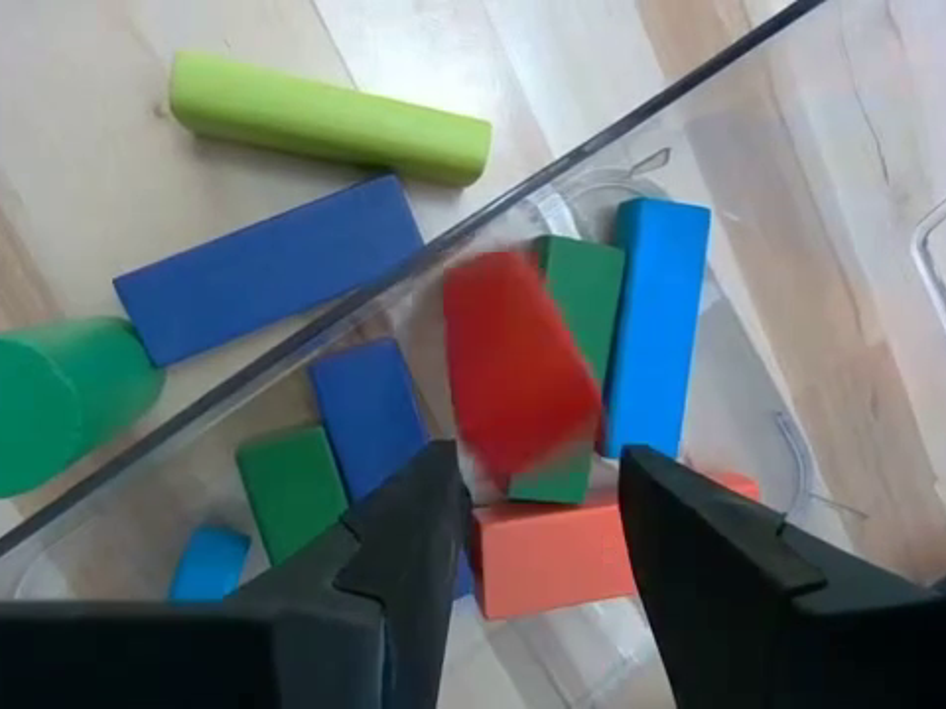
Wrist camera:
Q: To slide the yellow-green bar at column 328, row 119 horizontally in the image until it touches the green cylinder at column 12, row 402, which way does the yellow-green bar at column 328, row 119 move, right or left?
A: left
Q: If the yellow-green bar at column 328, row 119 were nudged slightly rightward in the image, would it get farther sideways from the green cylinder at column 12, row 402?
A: yes
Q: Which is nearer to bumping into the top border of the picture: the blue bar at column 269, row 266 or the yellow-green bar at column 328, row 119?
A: the yellow-green bar
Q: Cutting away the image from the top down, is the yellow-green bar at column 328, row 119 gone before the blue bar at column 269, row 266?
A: yes
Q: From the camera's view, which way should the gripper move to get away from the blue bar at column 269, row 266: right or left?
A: right
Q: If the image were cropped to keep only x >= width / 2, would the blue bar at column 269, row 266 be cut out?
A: yes
